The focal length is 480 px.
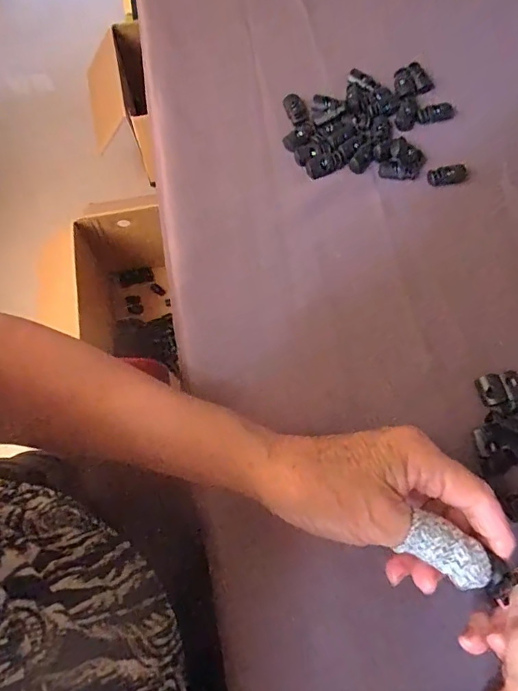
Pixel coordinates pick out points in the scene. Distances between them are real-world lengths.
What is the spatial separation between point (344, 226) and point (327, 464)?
20.0 centimetres

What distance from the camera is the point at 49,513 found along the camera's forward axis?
0.32m

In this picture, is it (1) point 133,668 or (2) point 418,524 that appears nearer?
(2) point 418,524

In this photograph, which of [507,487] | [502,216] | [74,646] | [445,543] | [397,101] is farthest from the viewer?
[397,101]

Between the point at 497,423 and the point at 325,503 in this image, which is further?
the point at 497,423

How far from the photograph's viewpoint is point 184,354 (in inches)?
13.20

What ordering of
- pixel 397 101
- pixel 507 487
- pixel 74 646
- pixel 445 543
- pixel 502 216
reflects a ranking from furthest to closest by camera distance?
pixel 397 101, pixel 502 216, pixel 507 487, pixel 74 646, pixel 445 543

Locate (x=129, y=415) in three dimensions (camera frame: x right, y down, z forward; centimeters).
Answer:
(-7.3, 3.9, 26.8)

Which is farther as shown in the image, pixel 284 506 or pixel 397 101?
pixel 397 101

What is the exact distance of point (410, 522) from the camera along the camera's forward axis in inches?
9.19

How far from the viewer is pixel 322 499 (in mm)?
233

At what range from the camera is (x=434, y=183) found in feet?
1.25

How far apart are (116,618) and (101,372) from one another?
14.8 cm

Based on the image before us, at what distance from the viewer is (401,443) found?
0.805 ft

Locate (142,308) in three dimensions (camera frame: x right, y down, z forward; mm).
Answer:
(-219, -70, 897)

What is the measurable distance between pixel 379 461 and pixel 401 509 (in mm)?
25

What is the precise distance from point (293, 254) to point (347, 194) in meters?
0.07

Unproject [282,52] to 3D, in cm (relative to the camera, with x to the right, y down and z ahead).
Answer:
(2.3, -28.6, 46.8)

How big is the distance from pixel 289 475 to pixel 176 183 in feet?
0.88

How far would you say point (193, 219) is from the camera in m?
0.38

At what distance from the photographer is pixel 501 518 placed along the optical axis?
238mm

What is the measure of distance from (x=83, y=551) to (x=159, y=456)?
101mm

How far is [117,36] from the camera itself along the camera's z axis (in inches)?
37.49
